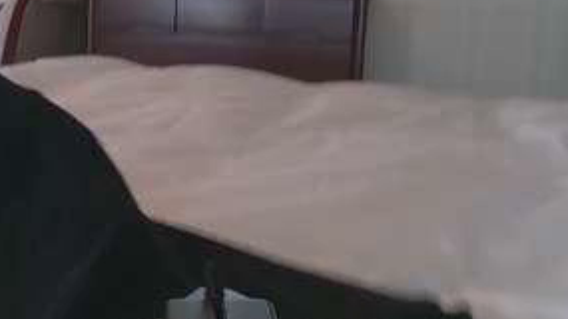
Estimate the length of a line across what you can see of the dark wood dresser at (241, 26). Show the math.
Real size ≈ 113.6 cm
Edge pixels: (88, 17), (363, 34)
Apparent size = √((363 − 88)² + (34 − 17)²) = 276 px
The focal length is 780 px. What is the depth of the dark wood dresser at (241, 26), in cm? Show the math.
Distance = focal length × real size / apparent size = 780 × 113.6 / 276 = 321.0 cm
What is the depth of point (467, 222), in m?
0.540
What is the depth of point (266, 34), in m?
3.125
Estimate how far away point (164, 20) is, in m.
3.233
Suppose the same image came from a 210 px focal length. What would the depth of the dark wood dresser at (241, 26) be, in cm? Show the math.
Distance = focal length × real size / apparent size = 210 × 113.6 / 276 = 86.4 cm
